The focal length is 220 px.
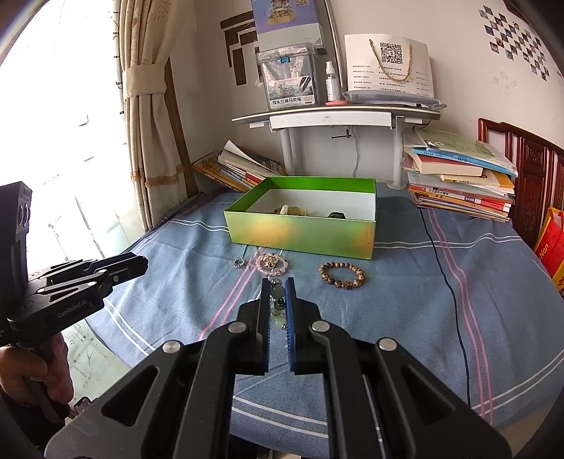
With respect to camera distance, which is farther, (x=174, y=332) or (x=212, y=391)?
(x=174, y=332)

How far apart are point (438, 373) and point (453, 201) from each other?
0.412 meters

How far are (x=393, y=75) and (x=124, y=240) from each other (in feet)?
2.971

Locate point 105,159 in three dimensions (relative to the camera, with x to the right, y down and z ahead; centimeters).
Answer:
(-52.2, -21.0, 47.3)

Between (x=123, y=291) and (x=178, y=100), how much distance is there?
0.587 meters

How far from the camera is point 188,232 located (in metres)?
0.512

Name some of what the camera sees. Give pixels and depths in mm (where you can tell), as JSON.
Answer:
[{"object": "green bead pendant", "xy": [277, 294]}, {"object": "curtain", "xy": [148, 116], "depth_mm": 441}, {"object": "small silver ring", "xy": [239, 263]}, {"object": "open green box", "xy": [300, 234], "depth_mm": 364}, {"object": "brown bead bracelet", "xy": [341, 275]}, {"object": "pink bead bracelet", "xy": [271, 264]}]

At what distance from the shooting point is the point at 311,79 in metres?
0.448

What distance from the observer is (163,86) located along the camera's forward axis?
1.456ft

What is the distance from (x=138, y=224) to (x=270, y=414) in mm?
656

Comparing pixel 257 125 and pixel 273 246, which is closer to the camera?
pixel 273 246

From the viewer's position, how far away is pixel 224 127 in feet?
2.436

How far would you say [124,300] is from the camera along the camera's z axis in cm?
31.5

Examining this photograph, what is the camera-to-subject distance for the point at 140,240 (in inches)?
20.12

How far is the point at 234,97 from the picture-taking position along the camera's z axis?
0.669m

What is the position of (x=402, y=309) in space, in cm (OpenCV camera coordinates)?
(16.4, 10.7, 24.0)

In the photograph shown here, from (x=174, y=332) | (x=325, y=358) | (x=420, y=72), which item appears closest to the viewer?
(x=325, y=358)

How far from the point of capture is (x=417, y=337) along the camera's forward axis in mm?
198
